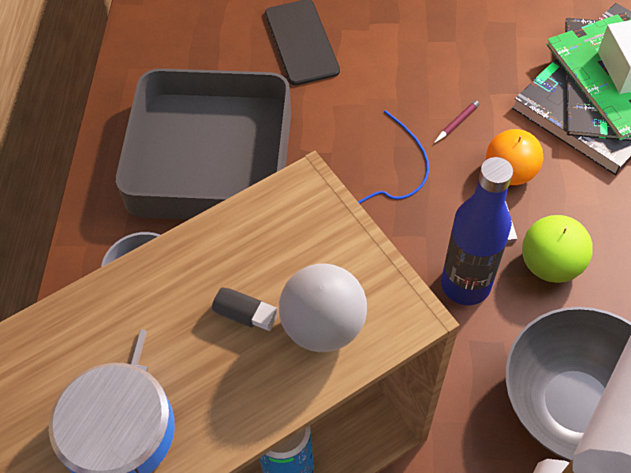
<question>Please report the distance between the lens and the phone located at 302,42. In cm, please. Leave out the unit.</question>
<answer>121.4</answer>
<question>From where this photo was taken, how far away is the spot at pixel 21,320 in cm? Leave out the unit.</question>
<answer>68.4</answer>
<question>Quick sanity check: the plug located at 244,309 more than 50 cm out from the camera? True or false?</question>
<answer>True.</answer>
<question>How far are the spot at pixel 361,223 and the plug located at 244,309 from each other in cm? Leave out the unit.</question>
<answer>13.0</answer>
